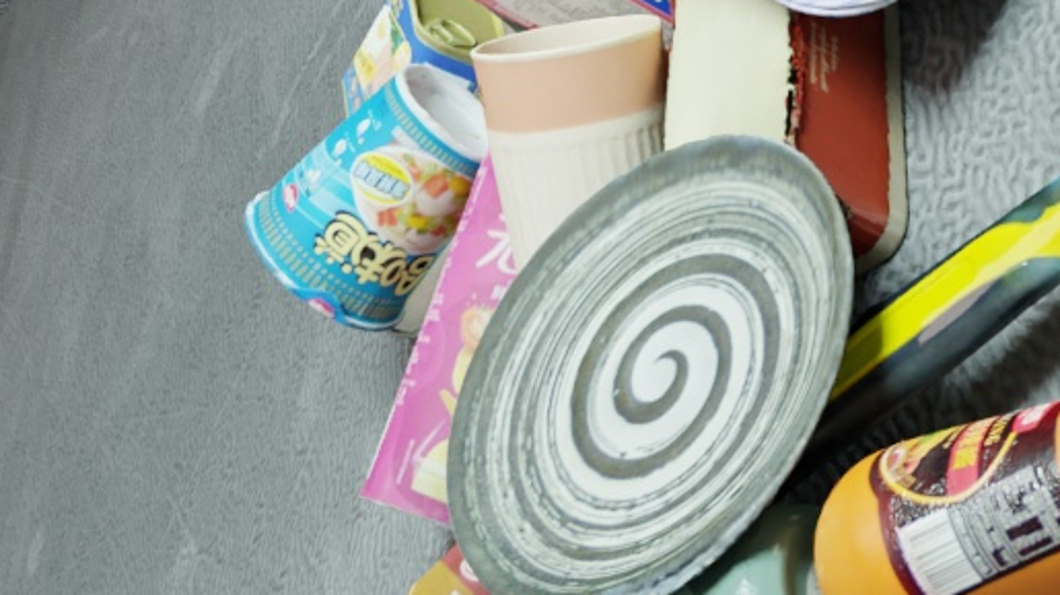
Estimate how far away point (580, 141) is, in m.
0.784
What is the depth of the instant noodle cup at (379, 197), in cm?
94.5
